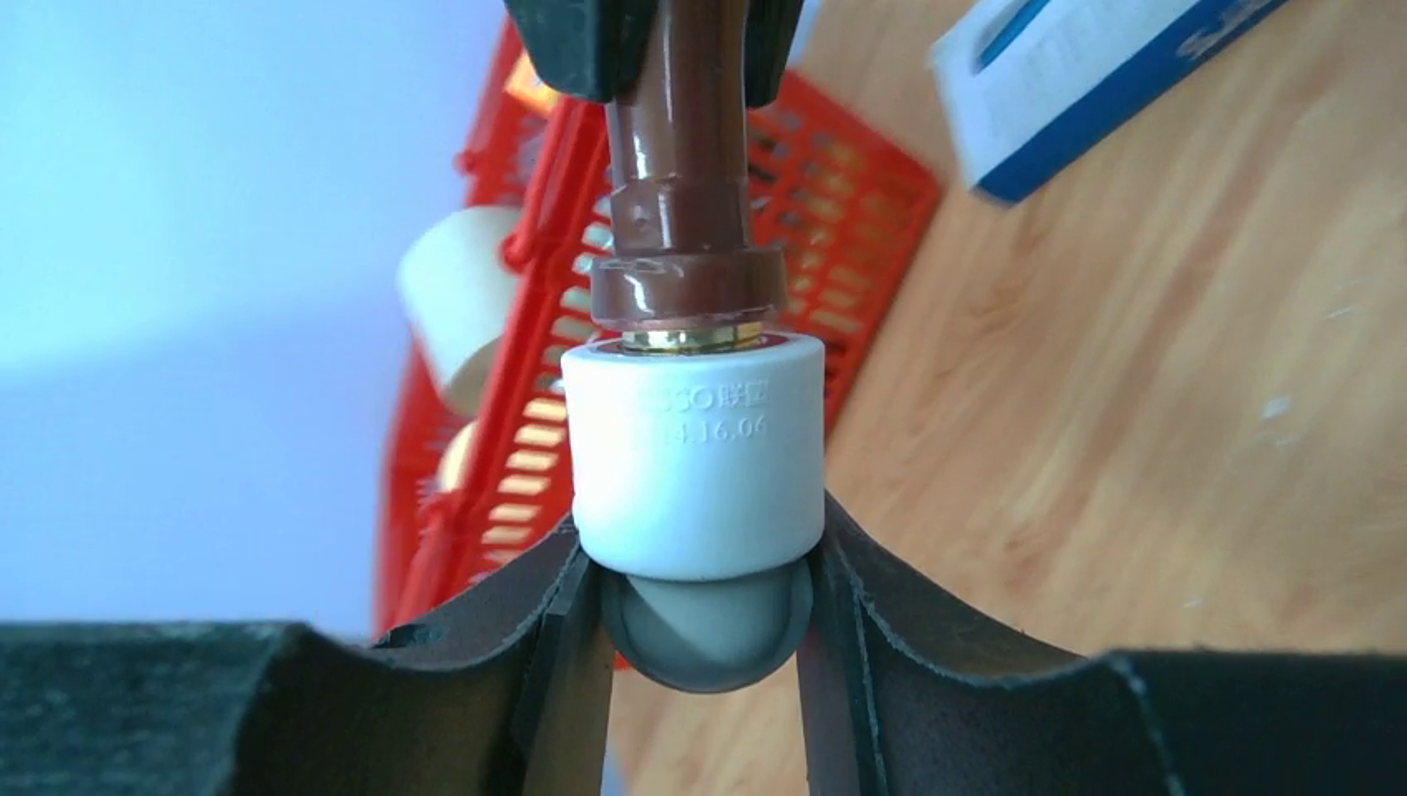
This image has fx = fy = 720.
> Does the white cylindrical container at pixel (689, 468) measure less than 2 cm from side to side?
no
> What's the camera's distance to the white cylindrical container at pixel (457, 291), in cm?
47.4
